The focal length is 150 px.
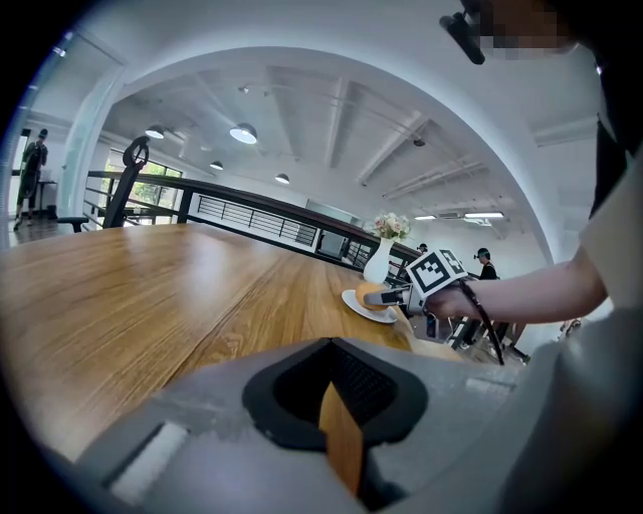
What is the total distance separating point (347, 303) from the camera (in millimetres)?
341

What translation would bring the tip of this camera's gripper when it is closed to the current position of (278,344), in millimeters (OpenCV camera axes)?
(-67, 57, 68)

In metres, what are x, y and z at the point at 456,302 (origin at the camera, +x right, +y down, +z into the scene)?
(0.236, 0.075, 0.213)

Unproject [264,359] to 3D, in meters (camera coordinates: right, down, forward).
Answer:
(-0.033, 0.055, 0.072)

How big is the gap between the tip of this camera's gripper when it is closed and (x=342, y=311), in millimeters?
222

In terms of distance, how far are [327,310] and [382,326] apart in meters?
0.13

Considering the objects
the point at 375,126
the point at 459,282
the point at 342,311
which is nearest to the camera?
the point at 459,282

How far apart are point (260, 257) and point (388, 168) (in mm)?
4865

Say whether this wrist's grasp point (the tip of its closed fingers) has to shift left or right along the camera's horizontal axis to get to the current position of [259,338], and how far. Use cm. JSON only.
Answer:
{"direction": "left", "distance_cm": 9.1}

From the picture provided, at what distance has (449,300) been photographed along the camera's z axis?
0.22 meters

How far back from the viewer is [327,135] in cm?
337.5

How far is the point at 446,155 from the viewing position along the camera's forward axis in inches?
88.14

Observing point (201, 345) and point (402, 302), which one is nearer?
point (201, 345)

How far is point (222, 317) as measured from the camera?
18.1 cm

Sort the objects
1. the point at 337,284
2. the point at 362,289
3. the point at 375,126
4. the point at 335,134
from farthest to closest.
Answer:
the point at 335,134
the point at 375,126
the point at 337,284
the point at 362,289

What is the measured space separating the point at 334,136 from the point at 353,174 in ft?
6.15

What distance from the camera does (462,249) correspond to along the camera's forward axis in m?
3.90

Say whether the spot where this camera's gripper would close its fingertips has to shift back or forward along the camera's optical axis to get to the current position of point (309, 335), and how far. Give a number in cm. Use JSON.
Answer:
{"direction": "forward", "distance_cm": 10.5}

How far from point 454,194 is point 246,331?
5.43m

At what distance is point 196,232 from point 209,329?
547mm

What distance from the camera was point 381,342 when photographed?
0.25 metres

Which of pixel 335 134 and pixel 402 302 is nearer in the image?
pixel 402 302

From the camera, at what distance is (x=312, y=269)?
560 millimetres

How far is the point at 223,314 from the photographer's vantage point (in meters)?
0.19

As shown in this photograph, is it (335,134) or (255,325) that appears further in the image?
(335,134)

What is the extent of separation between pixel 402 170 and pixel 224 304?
502.1 cm

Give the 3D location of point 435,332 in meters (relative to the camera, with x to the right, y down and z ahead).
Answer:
(0.203, 0.132, 0.223)
